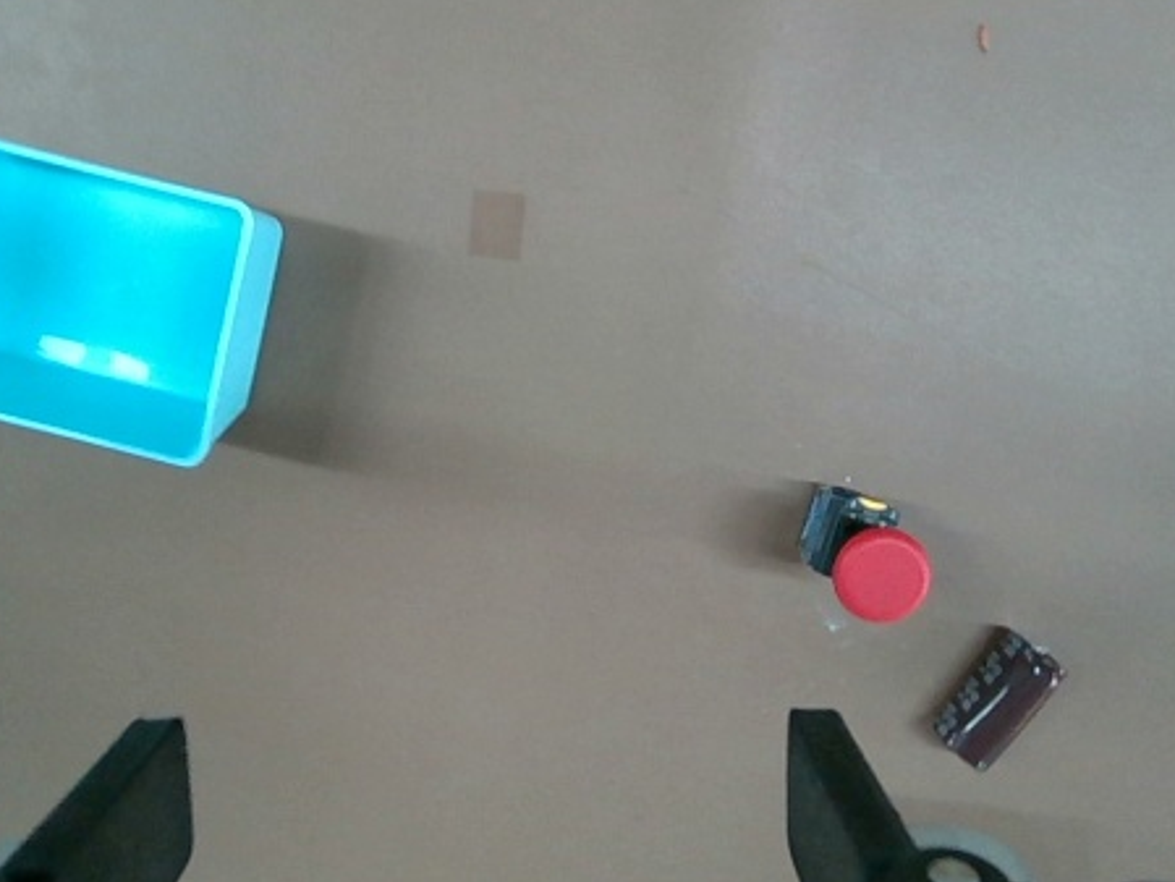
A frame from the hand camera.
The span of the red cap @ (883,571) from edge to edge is 3.8 cm.
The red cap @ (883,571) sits 39.6 cm from the camera.
